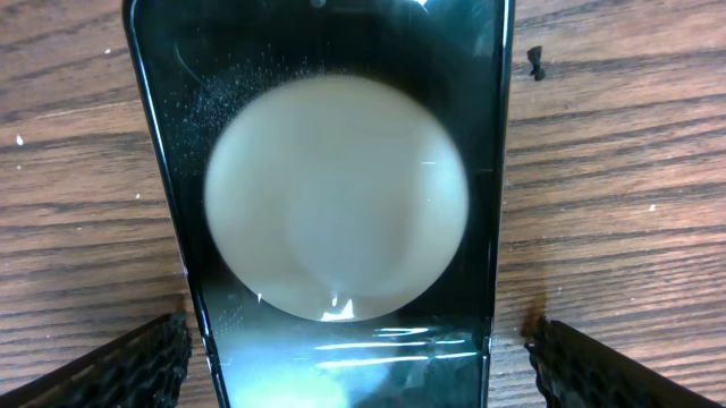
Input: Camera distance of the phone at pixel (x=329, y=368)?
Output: about 9.6 cm
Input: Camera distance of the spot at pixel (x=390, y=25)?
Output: about 7.1 cm
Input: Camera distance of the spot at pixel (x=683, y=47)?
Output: about 7.7 cm
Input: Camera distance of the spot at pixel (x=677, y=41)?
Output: about 7.6 cm
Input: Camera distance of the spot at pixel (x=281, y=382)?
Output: about 9.7 cm
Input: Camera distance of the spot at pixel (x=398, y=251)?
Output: about 8.5 cm
